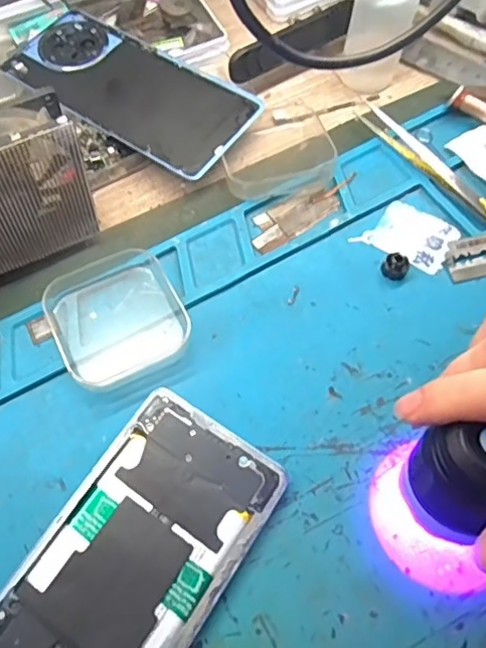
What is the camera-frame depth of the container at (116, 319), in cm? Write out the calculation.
Edge pixels: (55, 344), (176, 292)
Real span across the view ≈ 6.6 cm
Span in the image = √((176 - 55)² + (344 - 292)²) = 132 px
Focal length ≈ 580 px
Depth = focal length × real span / span in the image = 580 × 6.6 / 132 = 29.0 cm
